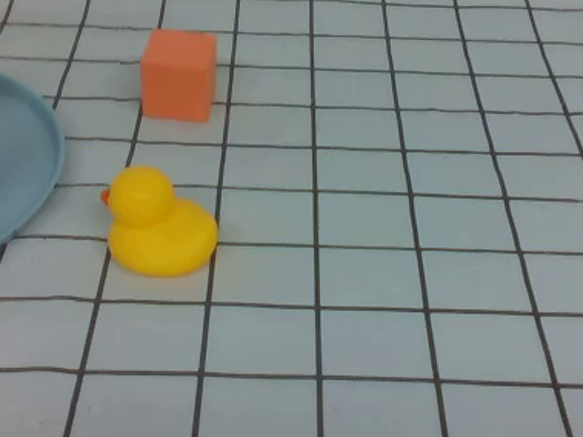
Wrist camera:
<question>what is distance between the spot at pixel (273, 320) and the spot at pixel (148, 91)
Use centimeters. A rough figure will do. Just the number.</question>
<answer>17</answer>
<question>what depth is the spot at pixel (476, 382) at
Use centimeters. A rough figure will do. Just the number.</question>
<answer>39</answer>
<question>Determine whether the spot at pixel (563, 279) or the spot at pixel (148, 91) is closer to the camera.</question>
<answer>spot at pixel (563, 279)</answer>
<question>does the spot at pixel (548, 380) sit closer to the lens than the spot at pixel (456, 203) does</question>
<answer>yes</answer>
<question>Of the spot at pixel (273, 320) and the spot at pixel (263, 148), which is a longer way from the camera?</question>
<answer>spot at pixel (263, 148)</answer>
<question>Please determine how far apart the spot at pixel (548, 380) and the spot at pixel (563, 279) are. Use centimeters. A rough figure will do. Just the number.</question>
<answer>6</answer>
